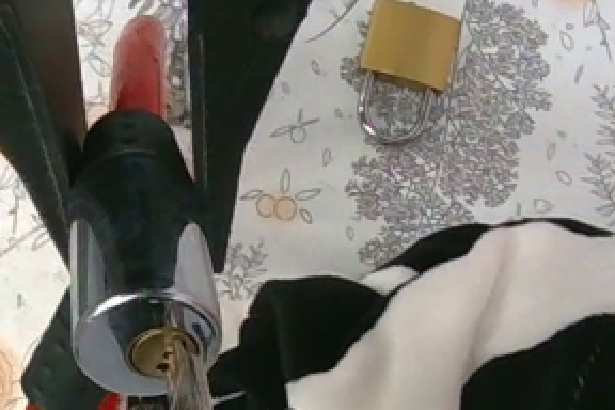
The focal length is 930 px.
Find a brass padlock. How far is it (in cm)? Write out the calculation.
Position in the image: (408, 50)
Endpoints: (385, 144), (421, 8)
Span in pixels = √((421 - 385)² + (144 - 8)²) = 141 px
True span ≈ 5.7 cm
Depth = focal length × true span / span in pixels = 930 × 5.7 / 141 = 37.6 cm
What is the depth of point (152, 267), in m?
0.149
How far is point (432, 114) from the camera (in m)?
0.388
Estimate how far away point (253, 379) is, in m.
0.324
